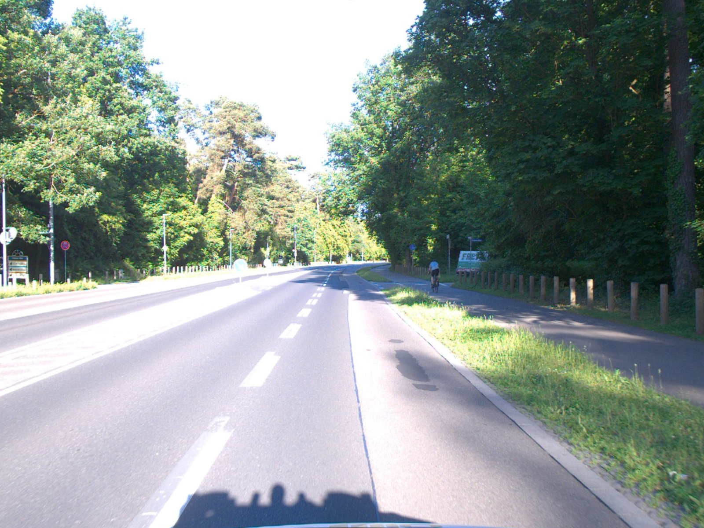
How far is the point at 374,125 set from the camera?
71.7 m

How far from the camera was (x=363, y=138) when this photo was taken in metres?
72.7

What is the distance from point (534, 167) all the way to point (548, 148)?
1272 millimetres

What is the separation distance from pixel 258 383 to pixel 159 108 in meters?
55.1

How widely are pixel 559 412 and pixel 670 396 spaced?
142cm

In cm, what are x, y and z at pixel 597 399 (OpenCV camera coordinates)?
(266, 140, 771)

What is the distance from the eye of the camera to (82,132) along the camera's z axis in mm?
36922

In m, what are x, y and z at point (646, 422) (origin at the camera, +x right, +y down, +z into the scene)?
(2.77, 1.42, 6.71)

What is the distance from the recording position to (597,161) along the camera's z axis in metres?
23.5

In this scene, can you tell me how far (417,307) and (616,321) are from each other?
25.8ft

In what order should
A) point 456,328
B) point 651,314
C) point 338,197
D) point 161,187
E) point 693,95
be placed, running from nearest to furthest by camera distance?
point 693,95
point 456,328
point 651,314
point 161,187
point 338,197

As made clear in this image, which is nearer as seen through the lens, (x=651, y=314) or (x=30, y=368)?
(x=30, y=368)

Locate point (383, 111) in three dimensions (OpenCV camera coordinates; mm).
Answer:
(3149, -14586, 71033)

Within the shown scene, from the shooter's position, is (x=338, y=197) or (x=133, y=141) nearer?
(x=133, y=141)

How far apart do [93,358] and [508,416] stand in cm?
677

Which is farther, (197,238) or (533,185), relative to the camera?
(197,238)

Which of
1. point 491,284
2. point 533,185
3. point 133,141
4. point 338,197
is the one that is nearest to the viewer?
point 533,185

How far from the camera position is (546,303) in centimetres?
2432

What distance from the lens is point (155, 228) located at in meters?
65.6

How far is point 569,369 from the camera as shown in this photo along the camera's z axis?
9377 millimetres

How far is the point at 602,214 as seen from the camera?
908 inches

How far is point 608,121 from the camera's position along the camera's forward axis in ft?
73.8

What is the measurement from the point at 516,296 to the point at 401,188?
47065 mm
